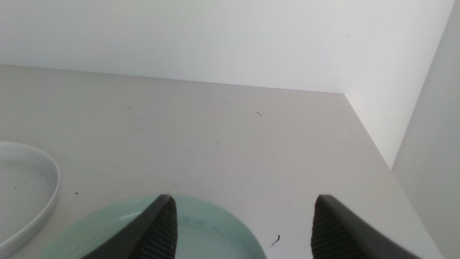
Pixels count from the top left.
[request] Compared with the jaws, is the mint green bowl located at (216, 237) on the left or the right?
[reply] left
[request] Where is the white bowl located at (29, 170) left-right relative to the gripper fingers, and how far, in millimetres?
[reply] left 238 mm
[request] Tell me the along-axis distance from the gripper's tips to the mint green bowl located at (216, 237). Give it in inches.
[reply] approx. 6.1 in
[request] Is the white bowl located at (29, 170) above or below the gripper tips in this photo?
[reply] above
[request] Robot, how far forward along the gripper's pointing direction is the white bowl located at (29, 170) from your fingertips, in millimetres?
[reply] approx. 235 mm
